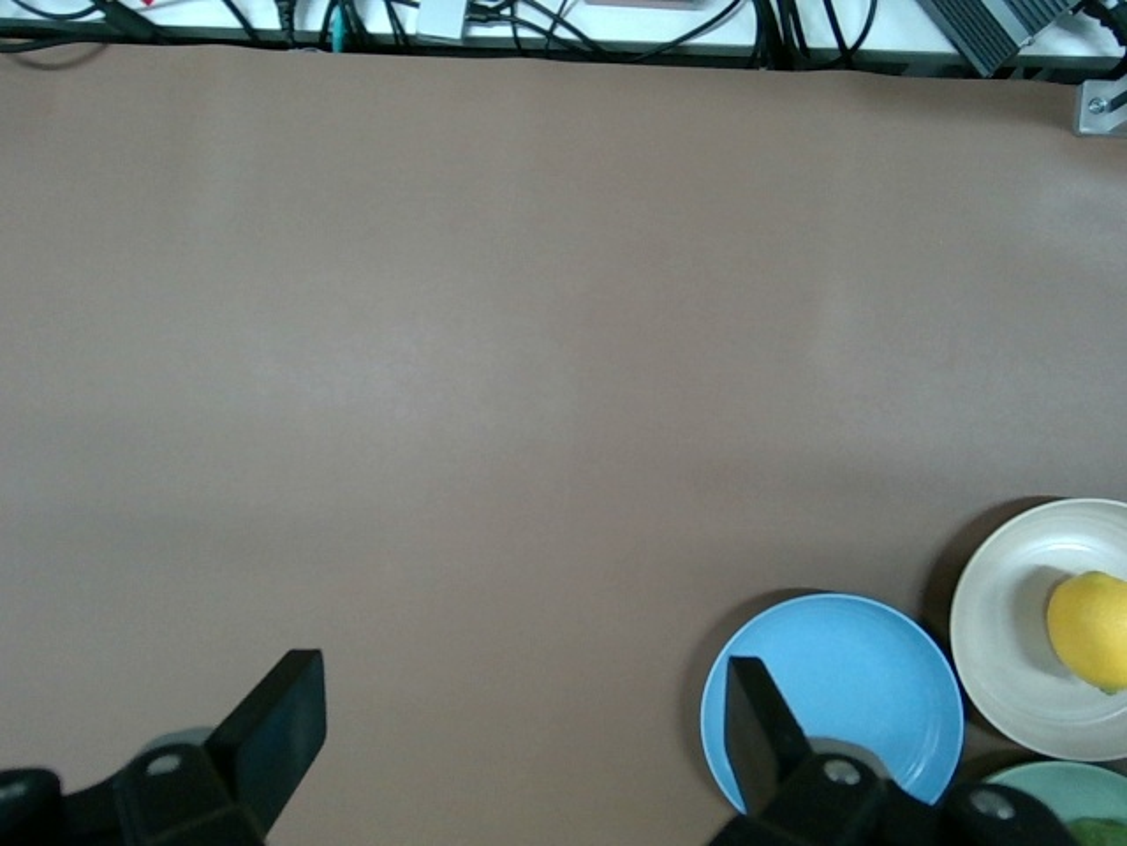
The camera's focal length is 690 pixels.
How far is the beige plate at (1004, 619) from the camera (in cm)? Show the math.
Actual span ≈ 18.7 cm
Edges: (1038, 506), (1038, 751)
Span in pixels = 751 - 506 = 245 px
Depth = focal length × actual span / span in pixels = 690 × 18.7 / 245 = 52.7 cm
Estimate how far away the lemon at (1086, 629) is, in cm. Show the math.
Actual span ≈ 7.6 cm
Edges: (1086, 573), (1086, 681)
Span in pixels = 681 - 573 = 108 px
Depth = focal length × actual span / span in pixels = 690 × 7.6 / 108 = 48.6 cm
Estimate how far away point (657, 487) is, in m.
0.55
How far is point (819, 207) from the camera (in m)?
0.54
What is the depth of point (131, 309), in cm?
57.3
